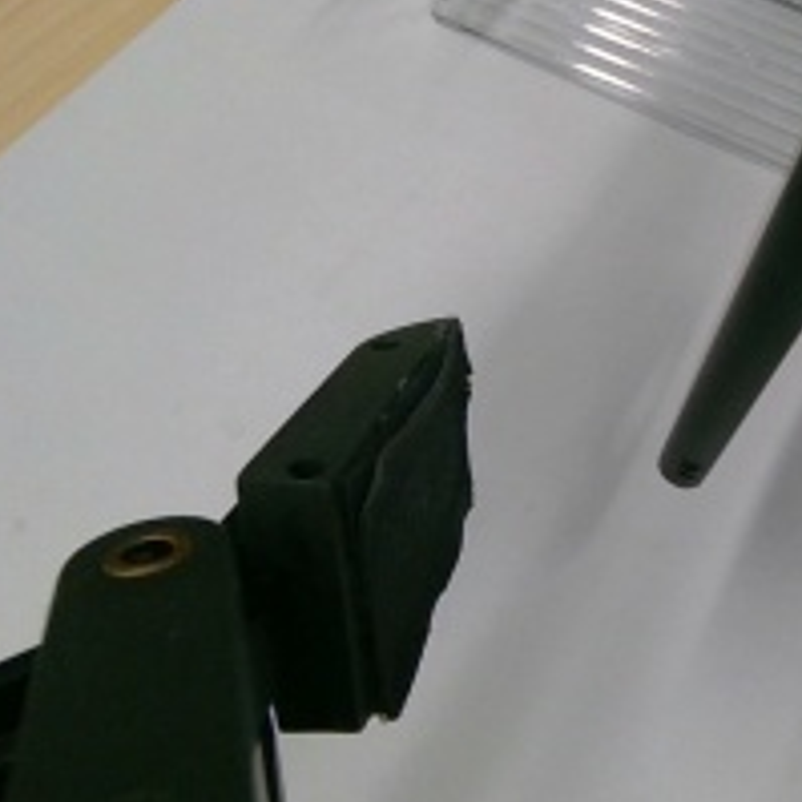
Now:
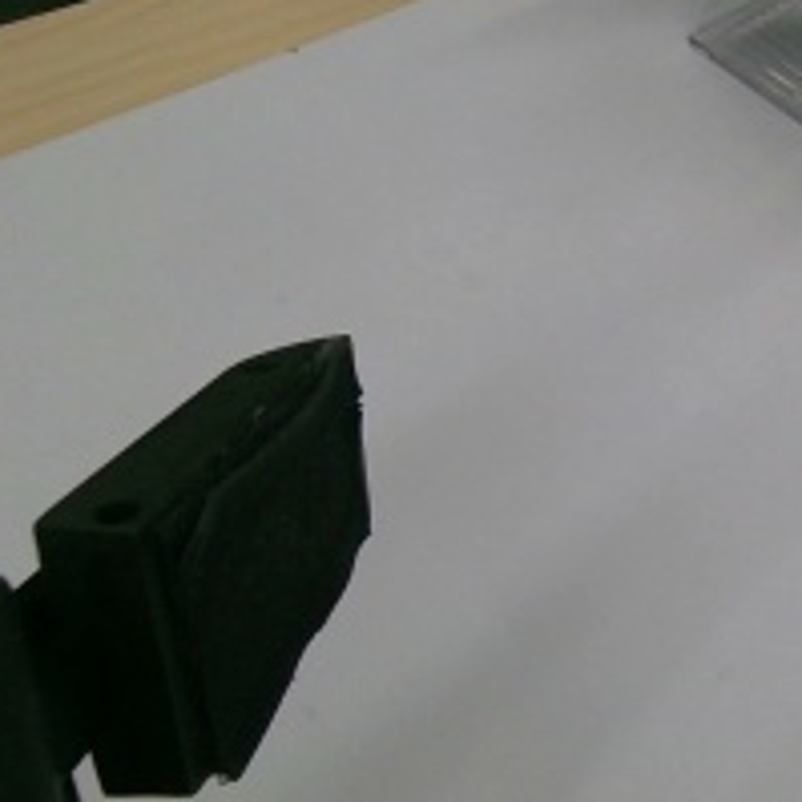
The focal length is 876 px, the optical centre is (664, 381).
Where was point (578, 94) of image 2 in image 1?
[315, 133]
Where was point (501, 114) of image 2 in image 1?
[230, 192]
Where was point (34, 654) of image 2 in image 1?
on the gripper
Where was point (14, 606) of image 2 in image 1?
on the gripper
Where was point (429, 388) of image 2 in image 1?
hidden
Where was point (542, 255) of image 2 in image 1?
[309, 367]
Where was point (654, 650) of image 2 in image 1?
out of view
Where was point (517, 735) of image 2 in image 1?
out of view
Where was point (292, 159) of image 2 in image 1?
out of view
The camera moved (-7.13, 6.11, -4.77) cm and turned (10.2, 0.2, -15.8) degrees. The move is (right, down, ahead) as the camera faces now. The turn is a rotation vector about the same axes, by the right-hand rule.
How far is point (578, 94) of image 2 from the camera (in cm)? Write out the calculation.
Match in image 1: (315, 133)
Lens distortion: small
Without the rotation = (315, 133) rotated by (-10.2, -0.2, 15.8) degrees = (383, 212)
Parallax in x = 383 - 578 = -195 px
Pixels from centre = 383 - 664 = -281 px
Depth = (focal length * move right - pixels from centre * move ahead) / parallax = (876 * (-7.13) - (-281) * (-4.77)) / (-195) = (-6245.88 - 1340.37) / (-195) = -7586.25 / (-195) = 38.9 cm
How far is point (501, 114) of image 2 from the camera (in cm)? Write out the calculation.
Match in image 1: (230, 192)
Lens distortion: small
Without the rotation = (230, 192) rotated by (-10.2, -0.2, 15.8) degrees = (285, 242)
Parallax in x = 285 - 501 = -216 px
Pixels from centre = 285 - 664 = -379 px
Depth = (focal length * move right - pixels from centre * move ahead) / parallax = (876 * (-7.13) - (-379) * (-4.77)) / (-216) = (-6245.88 - 1807.83) / (-216) = -8053.71 / (-216) = 37.3 cm
